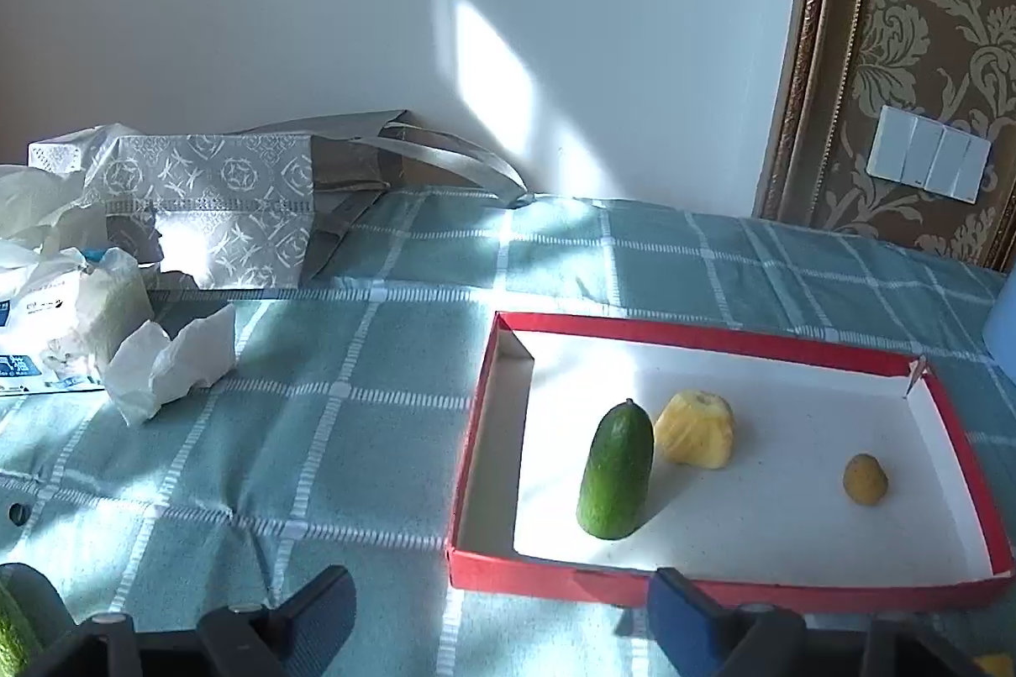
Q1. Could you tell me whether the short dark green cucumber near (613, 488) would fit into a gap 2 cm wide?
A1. No

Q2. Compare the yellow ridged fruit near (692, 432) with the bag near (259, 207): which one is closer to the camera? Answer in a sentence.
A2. It's the yellow ridged fruit.

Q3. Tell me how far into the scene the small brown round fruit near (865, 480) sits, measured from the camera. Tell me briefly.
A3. Close to 31.8 cm.

